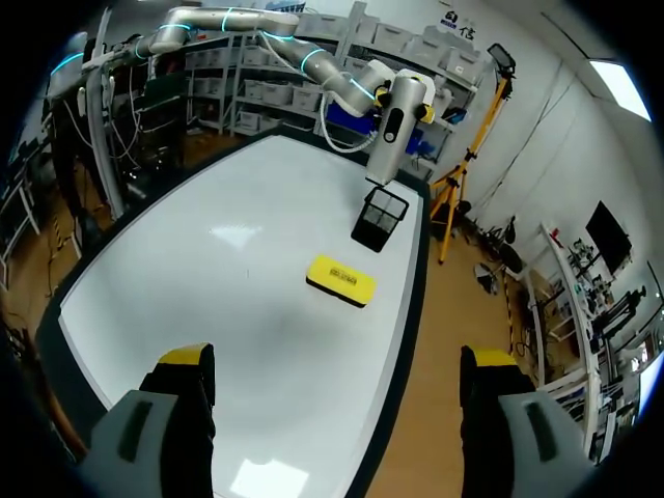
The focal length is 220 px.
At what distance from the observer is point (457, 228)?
7.210 ft

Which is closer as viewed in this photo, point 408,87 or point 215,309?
point 408,87

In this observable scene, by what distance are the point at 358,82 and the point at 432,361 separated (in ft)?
4.651

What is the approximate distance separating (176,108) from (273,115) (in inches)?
46.44

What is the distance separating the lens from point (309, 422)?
0.714 feet

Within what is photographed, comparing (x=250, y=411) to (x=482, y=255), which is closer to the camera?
(x=250, y=411)

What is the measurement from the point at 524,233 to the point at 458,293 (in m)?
1.654

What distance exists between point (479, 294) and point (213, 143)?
3268 millimetres

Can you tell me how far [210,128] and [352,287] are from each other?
3.281 meters

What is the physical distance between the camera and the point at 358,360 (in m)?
0.293

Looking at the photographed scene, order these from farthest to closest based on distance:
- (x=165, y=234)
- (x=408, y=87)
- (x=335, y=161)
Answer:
(x=335, y=161), (x=165, y=234), (x=408, y=87)

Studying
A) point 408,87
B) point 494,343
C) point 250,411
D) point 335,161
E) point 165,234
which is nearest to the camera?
point 250,411

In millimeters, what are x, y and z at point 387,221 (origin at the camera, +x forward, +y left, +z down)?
(391, -91, -60)

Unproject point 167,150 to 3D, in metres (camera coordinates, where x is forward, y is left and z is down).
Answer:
(1.478, 1.663, -1.009)

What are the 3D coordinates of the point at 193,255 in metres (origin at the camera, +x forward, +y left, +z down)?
(0.323, 0.252, 0.003)

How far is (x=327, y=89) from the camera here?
46.1 cm

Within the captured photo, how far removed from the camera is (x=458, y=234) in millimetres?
2158

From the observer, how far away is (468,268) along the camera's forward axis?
1.828 meters

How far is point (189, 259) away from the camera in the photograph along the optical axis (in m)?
0.316

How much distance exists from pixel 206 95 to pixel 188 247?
9.767 feet

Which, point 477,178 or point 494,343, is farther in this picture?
point 477,178

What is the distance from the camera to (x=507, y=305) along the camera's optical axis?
5.428 ft

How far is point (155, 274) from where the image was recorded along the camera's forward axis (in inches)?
10.85
